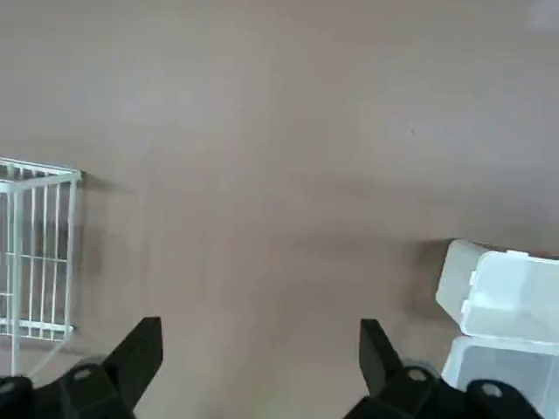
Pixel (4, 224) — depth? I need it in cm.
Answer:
About 58.8cm
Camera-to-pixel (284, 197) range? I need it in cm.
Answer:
About 60.7cm
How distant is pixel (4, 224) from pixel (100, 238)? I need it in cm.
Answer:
About 16.2cm
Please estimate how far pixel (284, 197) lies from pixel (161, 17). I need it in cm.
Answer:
About 35.4cm
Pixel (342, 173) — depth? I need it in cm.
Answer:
About 60.4cm
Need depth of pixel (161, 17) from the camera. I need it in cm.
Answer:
About 53.7cm
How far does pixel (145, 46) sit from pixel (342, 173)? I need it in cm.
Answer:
About 38.9cm
